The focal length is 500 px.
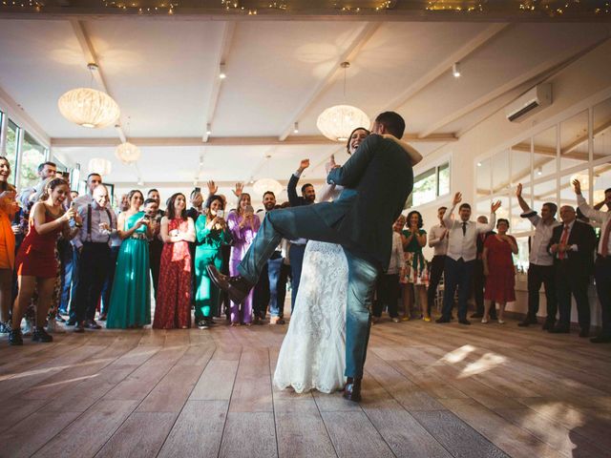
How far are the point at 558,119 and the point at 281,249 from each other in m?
4.27

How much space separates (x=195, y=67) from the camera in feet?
23.0

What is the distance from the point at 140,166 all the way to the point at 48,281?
10752 mm

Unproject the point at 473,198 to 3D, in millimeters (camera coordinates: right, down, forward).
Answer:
(3202, -575, 9477)

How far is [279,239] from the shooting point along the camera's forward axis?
2.28 m

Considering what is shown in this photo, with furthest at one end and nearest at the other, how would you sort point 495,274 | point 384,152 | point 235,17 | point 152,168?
point 152,168 > point 495,274 > point 235,17 > point 384,152

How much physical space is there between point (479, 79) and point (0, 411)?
726 centimetres

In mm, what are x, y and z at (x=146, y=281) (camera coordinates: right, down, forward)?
(-1610, 527, 5023)

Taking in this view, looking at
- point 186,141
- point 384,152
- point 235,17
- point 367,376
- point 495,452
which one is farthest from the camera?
point 186,141

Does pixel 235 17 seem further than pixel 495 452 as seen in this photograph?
Yes

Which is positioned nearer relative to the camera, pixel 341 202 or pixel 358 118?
pixel 341 202

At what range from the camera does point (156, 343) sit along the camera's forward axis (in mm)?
3883

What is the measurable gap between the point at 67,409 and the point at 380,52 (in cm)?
579

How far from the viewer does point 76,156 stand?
41.5 ft

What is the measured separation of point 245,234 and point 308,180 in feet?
36.6

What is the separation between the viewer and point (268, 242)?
227cm

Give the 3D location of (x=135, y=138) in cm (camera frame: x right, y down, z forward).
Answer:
(-375, -198, 1091)

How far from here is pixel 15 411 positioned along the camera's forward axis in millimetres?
1914

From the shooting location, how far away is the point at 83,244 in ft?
15.5

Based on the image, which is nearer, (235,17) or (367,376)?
(367,376)

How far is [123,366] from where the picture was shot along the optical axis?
2.89 metres

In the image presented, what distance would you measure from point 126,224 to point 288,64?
3218mm

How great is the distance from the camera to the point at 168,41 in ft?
20.3
